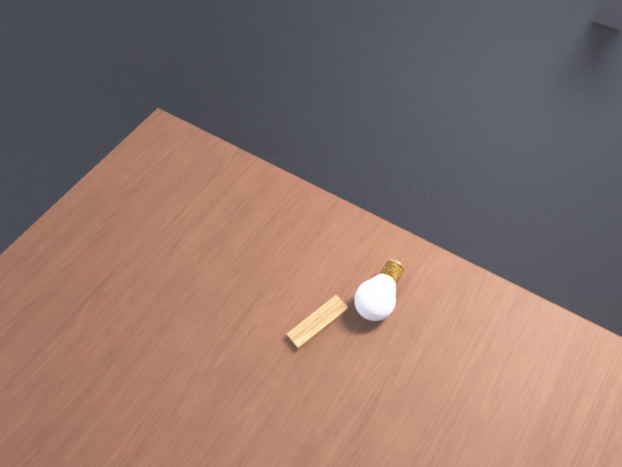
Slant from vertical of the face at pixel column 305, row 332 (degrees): 89°
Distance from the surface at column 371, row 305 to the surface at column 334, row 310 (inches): 2.4in
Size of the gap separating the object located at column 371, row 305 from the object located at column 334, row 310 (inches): 0.5in
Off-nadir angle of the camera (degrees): 32°
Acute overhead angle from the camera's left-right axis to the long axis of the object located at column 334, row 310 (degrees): 38°
